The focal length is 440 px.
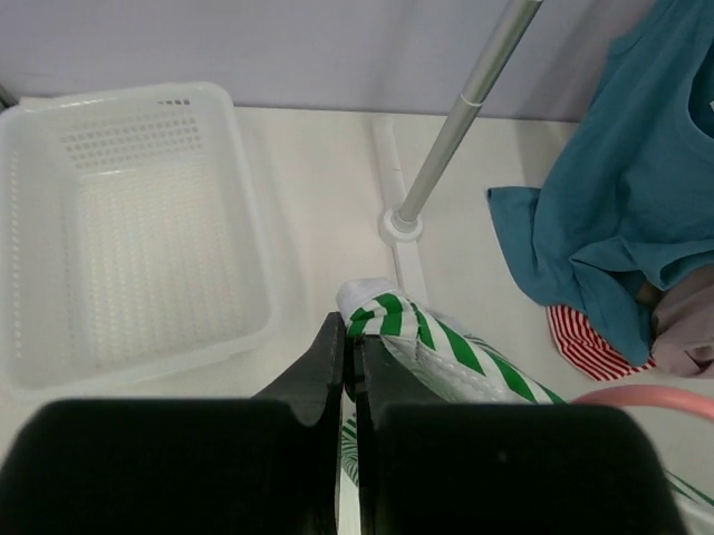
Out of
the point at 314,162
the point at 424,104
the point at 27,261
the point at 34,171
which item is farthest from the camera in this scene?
the point at 424,104

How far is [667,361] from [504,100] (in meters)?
0.44

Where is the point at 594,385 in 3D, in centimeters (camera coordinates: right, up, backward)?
(30.3, -14.6, -55.5)

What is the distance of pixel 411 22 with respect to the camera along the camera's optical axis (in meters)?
0.55

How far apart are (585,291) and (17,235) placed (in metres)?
0.68

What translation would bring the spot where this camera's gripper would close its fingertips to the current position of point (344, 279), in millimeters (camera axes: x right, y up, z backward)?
(-17, 9, -420)

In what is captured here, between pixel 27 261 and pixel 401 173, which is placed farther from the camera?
pixel 401 173

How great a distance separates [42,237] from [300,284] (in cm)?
30.1

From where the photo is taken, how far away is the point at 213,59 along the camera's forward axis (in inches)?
22.89

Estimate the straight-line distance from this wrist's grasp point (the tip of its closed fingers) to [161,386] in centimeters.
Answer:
42.0

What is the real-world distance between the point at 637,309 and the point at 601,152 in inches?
7.93

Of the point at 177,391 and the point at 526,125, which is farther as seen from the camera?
the point at 526,125

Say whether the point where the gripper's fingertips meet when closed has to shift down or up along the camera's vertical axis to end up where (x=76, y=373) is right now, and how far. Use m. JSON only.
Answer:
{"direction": "down", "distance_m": 0.091}

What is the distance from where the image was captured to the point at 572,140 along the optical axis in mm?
564

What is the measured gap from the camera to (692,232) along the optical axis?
0.44m

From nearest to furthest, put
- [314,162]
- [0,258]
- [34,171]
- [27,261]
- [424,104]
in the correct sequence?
[0,258] → [27,261] → [34,171] → [314,162] → [424,104]

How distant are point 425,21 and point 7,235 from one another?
1.767 feet

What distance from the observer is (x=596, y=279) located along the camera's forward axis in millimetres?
561

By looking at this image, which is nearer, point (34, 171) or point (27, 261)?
point (27, 261)

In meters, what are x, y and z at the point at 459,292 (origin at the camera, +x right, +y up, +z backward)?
(0.134, -0.028, -0.583)

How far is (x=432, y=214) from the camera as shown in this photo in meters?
0.63

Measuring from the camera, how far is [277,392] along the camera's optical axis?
8.2 centimetres

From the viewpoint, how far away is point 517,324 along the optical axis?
0.57 meters

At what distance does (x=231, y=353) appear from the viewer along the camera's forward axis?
0.41 m

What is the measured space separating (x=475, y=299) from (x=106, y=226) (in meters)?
0.49

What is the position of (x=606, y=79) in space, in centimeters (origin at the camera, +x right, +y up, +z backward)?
(30.2, 23.4, -52.4)

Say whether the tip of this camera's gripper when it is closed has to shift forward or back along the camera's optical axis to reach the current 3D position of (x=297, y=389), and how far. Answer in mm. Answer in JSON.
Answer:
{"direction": "back", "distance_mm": 66}
